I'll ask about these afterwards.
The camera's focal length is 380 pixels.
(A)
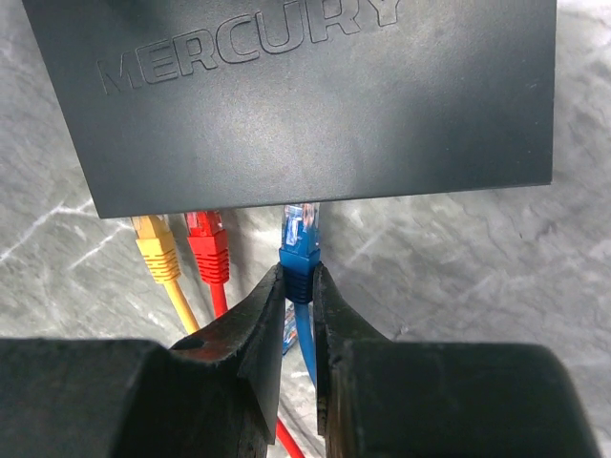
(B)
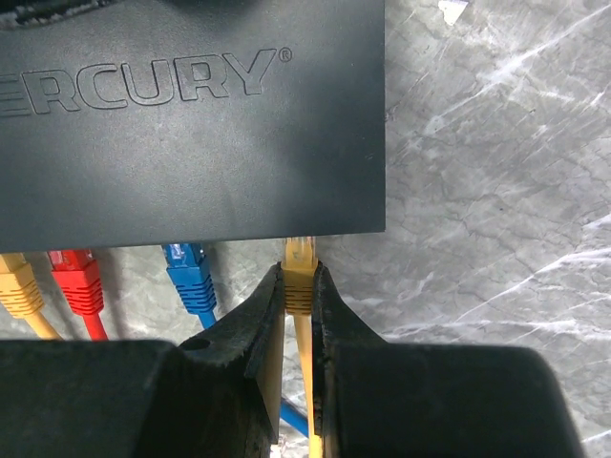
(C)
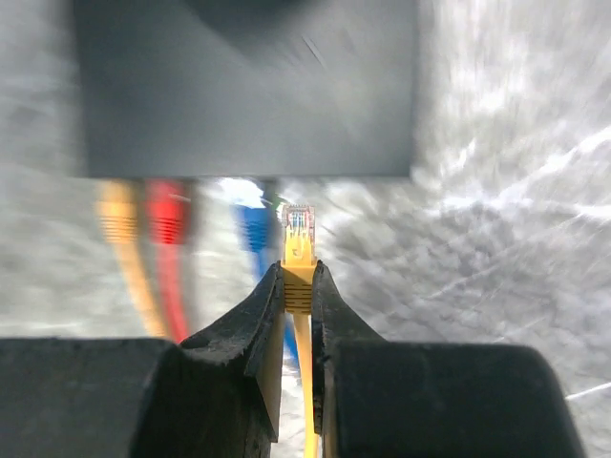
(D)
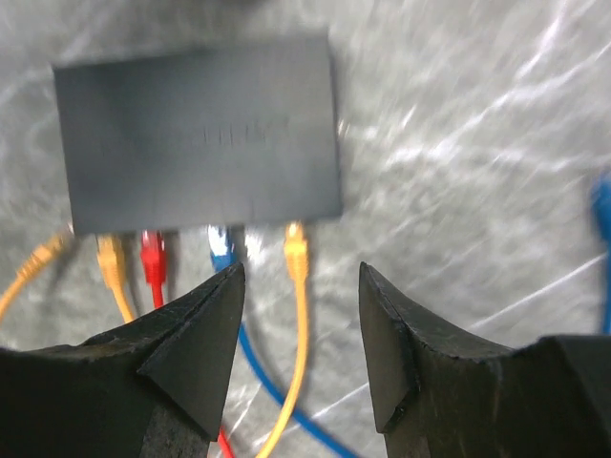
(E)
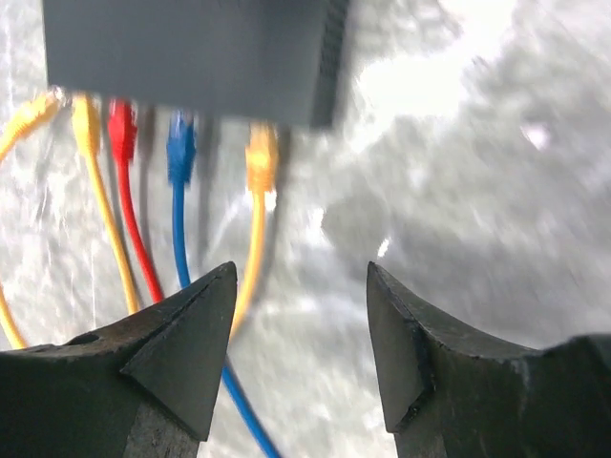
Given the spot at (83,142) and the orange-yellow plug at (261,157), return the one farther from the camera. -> The spot at (83,142) is farther.
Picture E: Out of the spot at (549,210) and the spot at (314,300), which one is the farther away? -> My answer is the spot at (314,300).
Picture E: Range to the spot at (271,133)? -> Looks like 168 millimetres.
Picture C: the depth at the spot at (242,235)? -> Its depth is about 198 millimetres.
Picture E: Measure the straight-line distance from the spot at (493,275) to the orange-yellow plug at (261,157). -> Roughly 112 millimetres.
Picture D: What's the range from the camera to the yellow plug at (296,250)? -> Its depth is about 220 millimetres.
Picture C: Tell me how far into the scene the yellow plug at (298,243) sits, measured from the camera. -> Looks like 133 millimetres.
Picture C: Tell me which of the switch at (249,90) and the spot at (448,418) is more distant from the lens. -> Probably the switch at (249,90).
